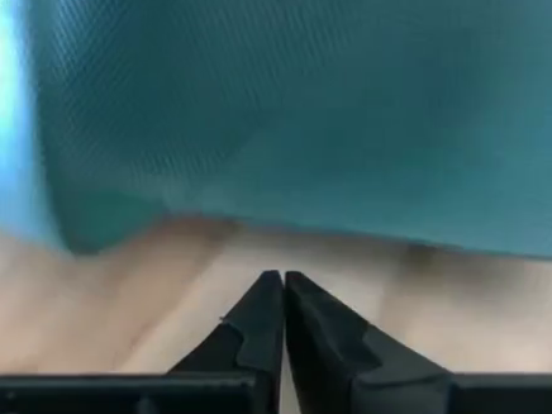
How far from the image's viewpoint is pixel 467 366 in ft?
0.41

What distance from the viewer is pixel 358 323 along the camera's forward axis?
75 millimetres

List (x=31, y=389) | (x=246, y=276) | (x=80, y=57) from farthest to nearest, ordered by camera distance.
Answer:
(x=246, y=276), (x=80, y=57), (x=31, y=389)

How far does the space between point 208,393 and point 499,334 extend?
0.13 meters

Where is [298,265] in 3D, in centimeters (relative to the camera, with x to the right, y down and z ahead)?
(0.7, 1.9, 13.2)

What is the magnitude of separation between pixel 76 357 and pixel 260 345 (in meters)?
0.07

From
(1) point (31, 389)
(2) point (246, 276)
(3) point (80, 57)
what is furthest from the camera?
(2) point (246, 276)

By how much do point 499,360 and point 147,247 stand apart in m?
0.11

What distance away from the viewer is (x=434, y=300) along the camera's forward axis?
0.13 metres

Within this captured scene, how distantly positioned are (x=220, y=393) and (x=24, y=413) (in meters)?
0.02

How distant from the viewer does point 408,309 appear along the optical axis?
5.17 inches

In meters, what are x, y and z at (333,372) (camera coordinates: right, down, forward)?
(0.009, 0.026, 0.063)

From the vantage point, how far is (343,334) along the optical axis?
0.07m

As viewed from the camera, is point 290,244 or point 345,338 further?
point 290,244

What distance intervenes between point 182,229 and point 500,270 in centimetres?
10.7

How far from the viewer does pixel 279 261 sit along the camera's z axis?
0.13 metres

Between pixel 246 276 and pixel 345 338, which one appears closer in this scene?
pixel 345 338

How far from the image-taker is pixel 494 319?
134 millimetres

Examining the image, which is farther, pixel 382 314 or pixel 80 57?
pixel 382 314

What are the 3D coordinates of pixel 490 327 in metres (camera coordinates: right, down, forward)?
(0.067, 0.038, 0.133)

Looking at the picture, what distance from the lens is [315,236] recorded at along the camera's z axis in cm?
13.8

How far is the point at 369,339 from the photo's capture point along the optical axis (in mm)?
69

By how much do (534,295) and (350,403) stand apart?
0.368 ft
